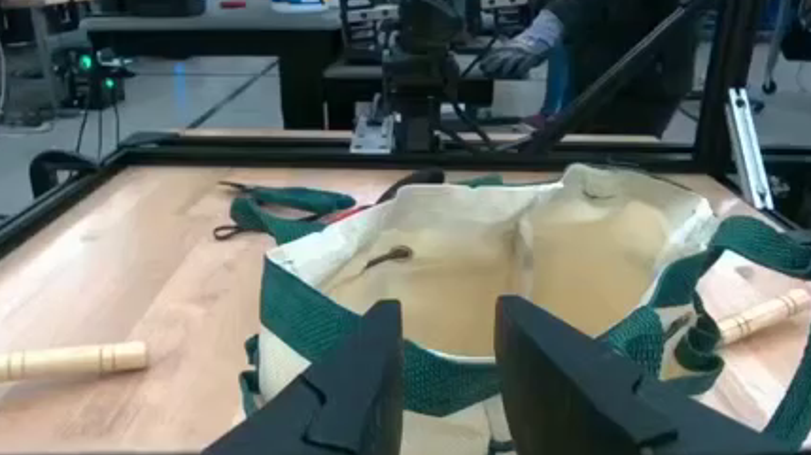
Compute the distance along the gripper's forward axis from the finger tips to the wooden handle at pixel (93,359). 8.8 in.
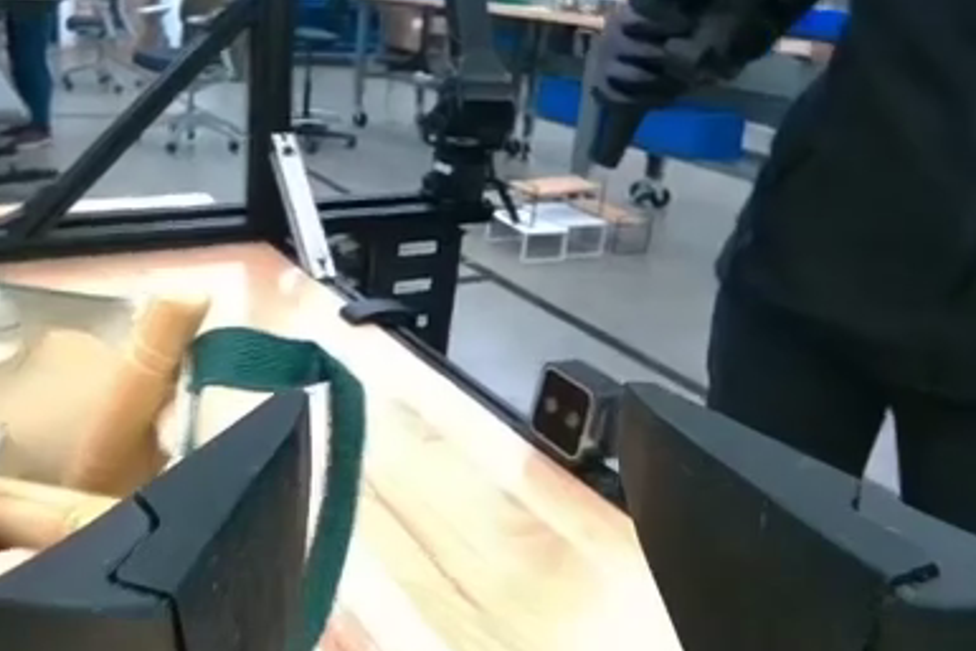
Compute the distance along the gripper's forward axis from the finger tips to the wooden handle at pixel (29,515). 2.6 in.
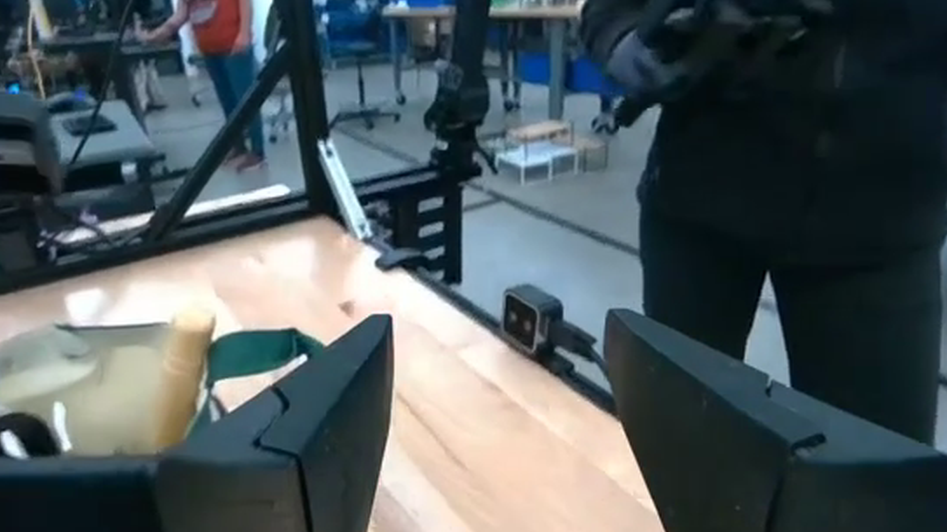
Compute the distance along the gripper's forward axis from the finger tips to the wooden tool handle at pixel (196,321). 4.3 in.
